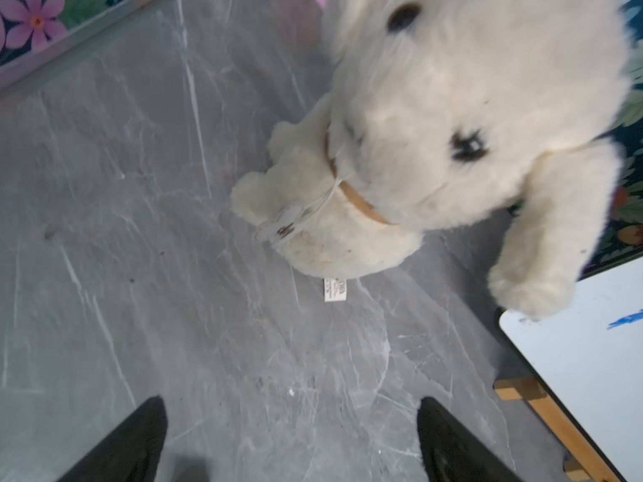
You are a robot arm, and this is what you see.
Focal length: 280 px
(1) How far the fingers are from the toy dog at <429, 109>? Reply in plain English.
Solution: The gap between the jaw tips and the toy dog at <429, 109> is about 11.1 cm.
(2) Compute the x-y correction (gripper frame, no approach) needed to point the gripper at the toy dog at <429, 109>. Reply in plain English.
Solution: To line the gripper up with the toy dog at <429, 109> in its own frame, it should move 4.9 cm right and 8.6 cm up.
